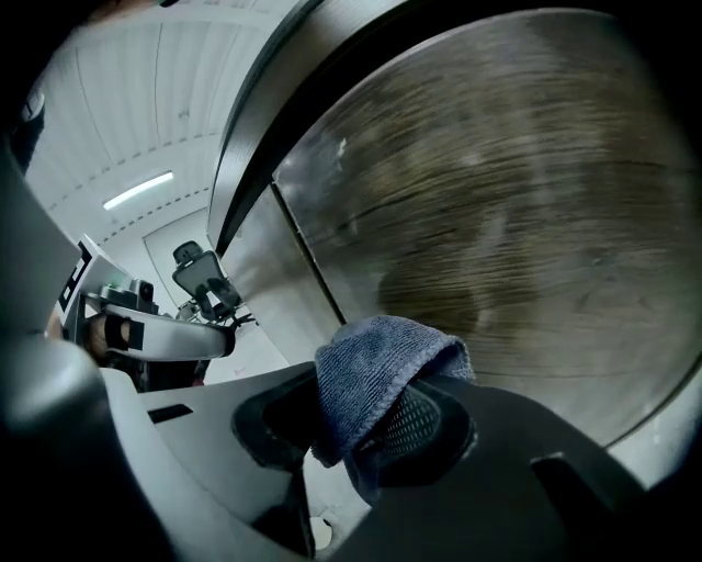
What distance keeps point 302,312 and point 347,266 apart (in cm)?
12.0

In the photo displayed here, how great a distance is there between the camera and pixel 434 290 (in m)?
0.092

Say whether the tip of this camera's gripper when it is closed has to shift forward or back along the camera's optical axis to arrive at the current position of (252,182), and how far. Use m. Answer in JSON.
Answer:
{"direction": "forward", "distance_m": 0.036}

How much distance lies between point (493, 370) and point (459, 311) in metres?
0.061

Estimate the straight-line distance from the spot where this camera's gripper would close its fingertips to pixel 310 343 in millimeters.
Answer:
169

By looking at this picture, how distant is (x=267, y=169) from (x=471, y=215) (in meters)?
0.159

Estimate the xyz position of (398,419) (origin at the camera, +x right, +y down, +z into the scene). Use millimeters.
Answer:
(23, 67, 65)

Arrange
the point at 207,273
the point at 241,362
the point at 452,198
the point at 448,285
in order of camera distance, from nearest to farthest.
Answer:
the point at 452,198 → the point at 448,285 → the point at 241,362 → the point at 207,273

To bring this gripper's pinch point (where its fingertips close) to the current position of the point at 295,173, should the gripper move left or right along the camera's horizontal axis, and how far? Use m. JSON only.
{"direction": "left", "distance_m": 0.034}

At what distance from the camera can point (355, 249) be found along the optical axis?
110mm

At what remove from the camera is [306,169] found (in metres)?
0.098

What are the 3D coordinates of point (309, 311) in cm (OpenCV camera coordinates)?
(-5.1, 3.7, 19.7)

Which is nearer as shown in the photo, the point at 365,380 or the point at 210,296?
the point at 365,380

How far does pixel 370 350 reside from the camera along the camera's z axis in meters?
0.075

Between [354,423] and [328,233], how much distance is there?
11.4cm

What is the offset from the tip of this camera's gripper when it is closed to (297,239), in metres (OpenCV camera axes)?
(-0.041, -0.090, 0.035)

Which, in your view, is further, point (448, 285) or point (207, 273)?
point (207, 273)

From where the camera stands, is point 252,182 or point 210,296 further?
point 210,296

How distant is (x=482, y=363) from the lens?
0.094 meters

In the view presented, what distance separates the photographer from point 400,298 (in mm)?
109

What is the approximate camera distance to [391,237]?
91mm

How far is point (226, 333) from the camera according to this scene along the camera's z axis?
0.102m

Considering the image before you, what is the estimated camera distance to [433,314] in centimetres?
10.0

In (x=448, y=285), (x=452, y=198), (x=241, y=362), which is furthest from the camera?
(x=241, y=362)

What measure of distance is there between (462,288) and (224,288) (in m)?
2.036

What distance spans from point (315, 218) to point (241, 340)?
6.346 ft

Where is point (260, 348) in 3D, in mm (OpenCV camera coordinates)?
(-786, 584, 1274)
